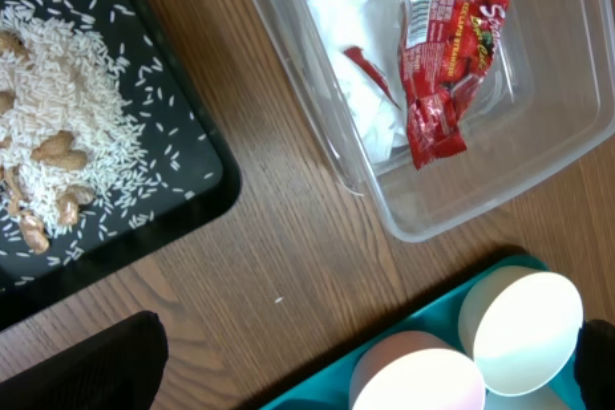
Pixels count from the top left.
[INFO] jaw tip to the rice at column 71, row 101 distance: 0.25 metres
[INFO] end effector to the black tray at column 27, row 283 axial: 0.15 metres
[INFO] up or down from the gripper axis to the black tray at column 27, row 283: Down
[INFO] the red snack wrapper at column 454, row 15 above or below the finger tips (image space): Above
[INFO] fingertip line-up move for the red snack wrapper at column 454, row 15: Right: 0.05 metres, up: 0.05 metres
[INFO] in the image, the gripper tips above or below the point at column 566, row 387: Above
